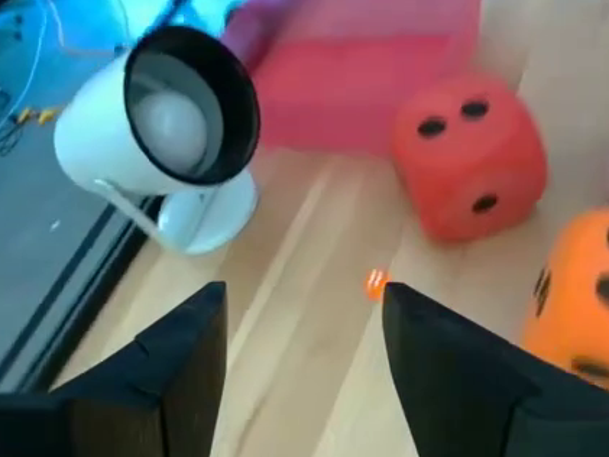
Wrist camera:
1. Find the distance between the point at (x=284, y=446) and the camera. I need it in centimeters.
Maybe 30.3 centimeters.
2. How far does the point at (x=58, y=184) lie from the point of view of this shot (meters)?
Its depth is about 1.958 meters.
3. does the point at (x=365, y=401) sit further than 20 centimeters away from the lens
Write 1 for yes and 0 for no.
1
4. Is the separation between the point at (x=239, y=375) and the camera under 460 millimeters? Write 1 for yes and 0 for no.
1
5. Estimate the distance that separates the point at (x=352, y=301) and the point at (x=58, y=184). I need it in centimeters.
Approximately 197.6 centimeters.
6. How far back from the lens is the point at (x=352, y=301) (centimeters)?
About 35.0 centimeters from the camera.
